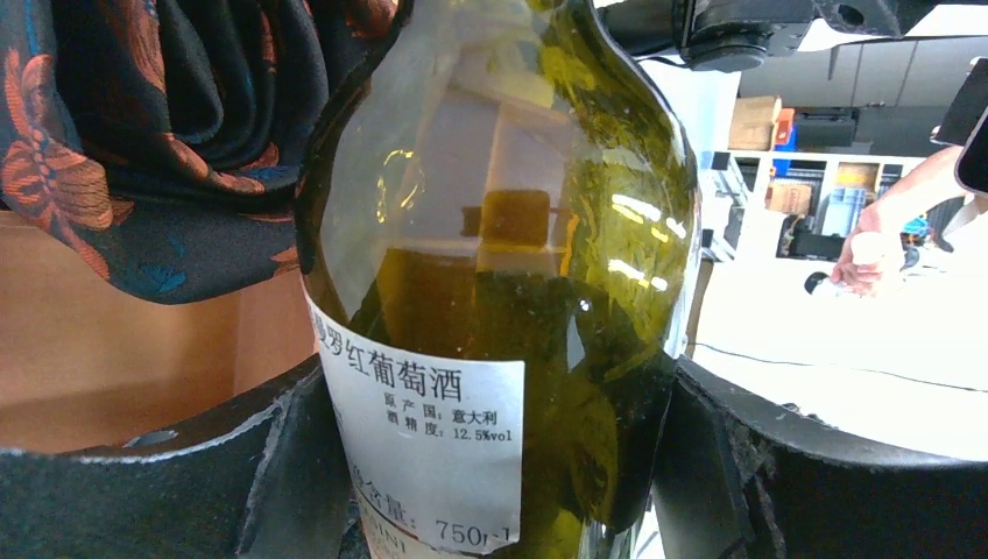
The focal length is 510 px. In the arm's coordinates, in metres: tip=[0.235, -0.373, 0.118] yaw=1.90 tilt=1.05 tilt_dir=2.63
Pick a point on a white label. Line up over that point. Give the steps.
White label: pixel (430, 410)
Going straight down, the gripper lands at: (303, 286)
Offset right in the image ≈ -0.062 m, after correcting for the viewing angle (in raw pixels, the point is right of the landing spot)
Offset up in the image ≈ 0.017 m, after correcting for the viewing angle (in raw pixels, the point is below the landing spot)
Image right, in the arm's axes = (cos(yaw), sin(yaw)) = (cos(1.90), sin(1.90)) = (-0.323, 0.946)
Image up, in the arm's axes = (-sin(yaw), cos(yaw)) = (-0.946, -0.323)
Move = offset right * image right + offset up * image up = -0.062 * (-0.323, 0.946) + 0.017 * (-0.946, -0.323) = (0.004, -0.064) m
Goal = tip + move = (0.235, -0.373) + (0.004, -0.064) = (0.239, -0.437) m
Distance to move = sqrt(0.004^2 + (-0.064)^2) = 0.064 m
Lined up before moving (within 0.02 m)? 0.064 >= 0.02, so no
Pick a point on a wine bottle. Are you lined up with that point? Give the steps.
Wine bottle: pixel (499, 198)
Going straight down, the gripper lands at: (303, 286)
Offset right in the image ≈ -0.055 m, after correcting for the viewing angle (in raw pixels, the point is right of the landing spot)
Offset up in the image ≈ 0.049 m
Image right, in the arm's axes = (cos(yaw), sin(yaw)) = (cos(1.90), sin(1.90)) = (-0.323, 0.946)
Image up, in the arm's axes = (-sin(yaw), cos(yaw)) = (-0.946, -0.323)
Move = offset right * image right + offset up * image up = -0.055 * (-0.323, 0.946) + 0.049 * (-0.946, -0.323) = (-0.029, -0.068) m
Goal = tip + move = (0.235, -0.373) + (-0.029, -0.068) = (0.206, -0.441) m
Distance to move = sqrt((-0.029)^2 + (-0.068)^2) = 0.074 m
Lined up (within 0.02 m)? 0.074 >= 0.02, so no
